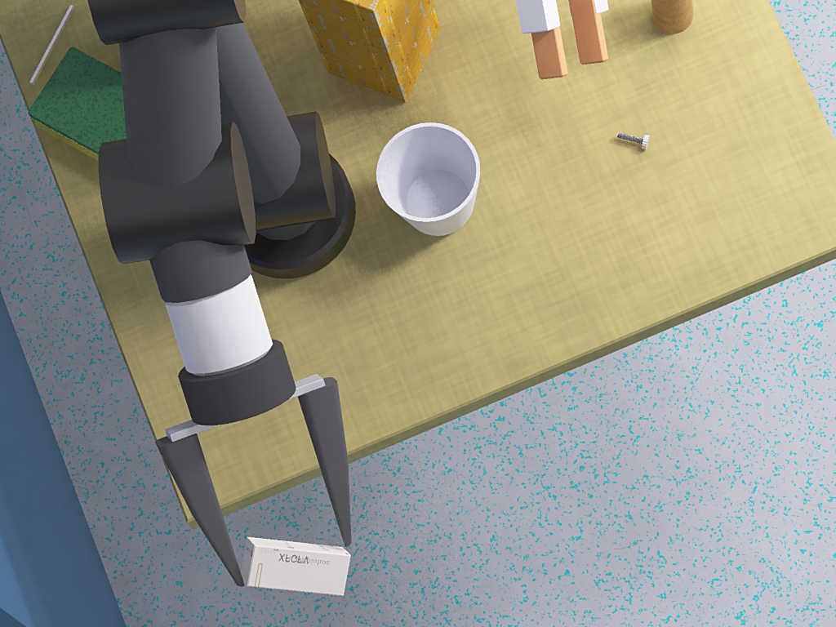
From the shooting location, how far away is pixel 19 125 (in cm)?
325.7

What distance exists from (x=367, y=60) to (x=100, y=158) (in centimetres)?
41.8

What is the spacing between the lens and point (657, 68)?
2497 millimetres

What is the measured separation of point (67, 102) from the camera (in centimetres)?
251.4

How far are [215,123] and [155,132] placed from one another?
0.044 meters

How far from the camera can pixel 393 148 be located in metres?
2.430

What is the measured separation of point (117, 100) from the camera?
8.232 ft

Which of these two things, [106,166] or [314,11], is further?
[314,11]

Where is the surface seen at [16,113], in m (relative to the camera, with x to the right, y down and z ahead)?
(-0.438, -0.218, 3.261)

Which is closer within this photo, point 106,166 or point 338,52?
point 106,166

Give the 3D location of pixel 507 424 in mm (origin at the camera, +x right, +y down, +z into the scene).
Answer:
(93, 116, 3101)

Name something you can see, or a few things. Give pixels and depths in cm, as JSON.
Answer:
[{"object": "cup", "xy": [429, 177], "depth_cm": 248.9}]

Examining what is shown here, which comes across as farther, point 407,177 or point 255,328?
point 407,177

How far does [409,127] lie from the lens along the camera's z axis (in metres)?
2.424

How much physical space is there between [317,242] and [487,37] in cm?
23.5

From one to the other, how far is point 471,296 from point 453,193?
3.53 inches

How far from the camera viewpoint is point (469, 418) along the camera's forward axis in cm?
310.8

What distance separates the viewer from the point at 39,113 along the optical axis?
251.4 cm
